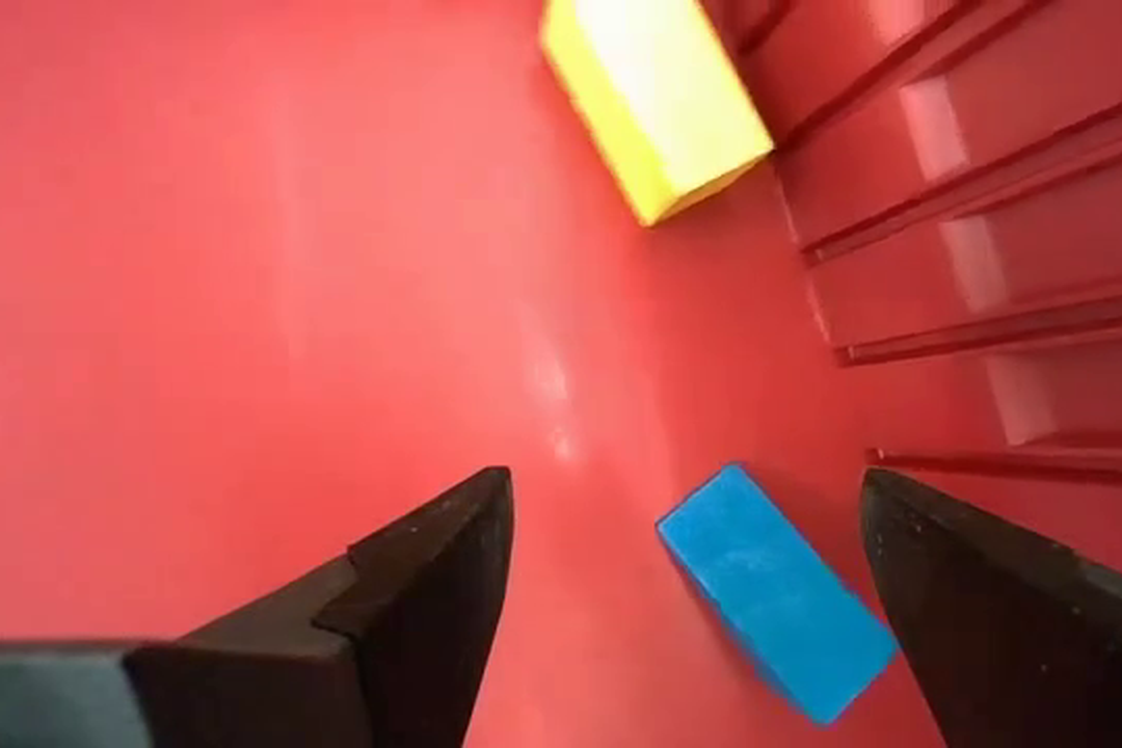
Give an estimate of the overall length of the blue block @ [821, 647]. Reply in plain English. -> Looks like 0.065 meters.
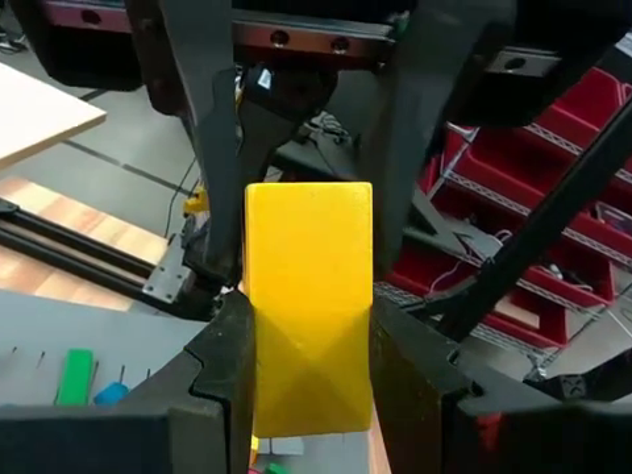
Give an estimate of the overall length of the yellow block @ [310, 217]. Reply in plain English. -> Looks like 0.060 meters.
